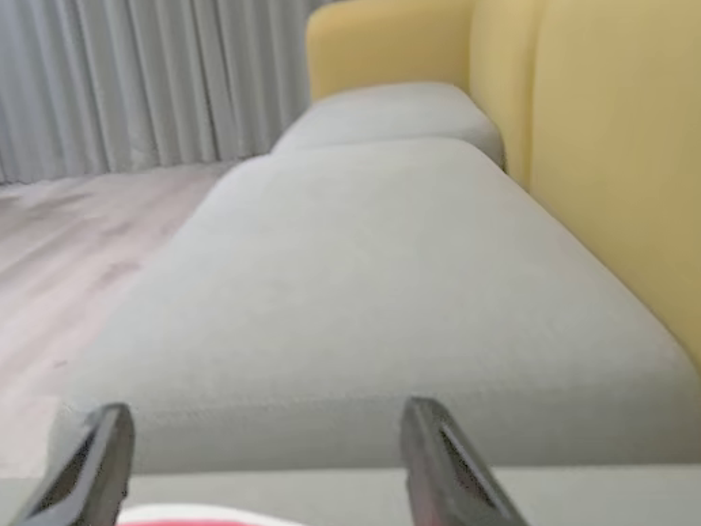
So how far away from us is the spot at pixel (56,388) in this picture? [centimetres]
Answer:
The camera is 129.5 cm from the spot at pixel (56,388).
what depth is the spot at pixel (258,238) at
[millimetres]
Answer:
856 mm from the camera.
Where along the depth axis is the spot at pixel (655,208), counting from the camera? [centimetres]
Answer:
That's 73.9 cm.
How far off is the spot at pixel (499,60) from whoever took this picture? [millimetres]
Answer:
The depth is 1810 mm.
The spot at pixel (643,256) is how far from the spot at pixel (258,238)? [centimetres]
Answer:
Approximately 43.4 cm.
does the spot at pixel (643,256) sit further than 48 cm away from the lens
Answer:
yes
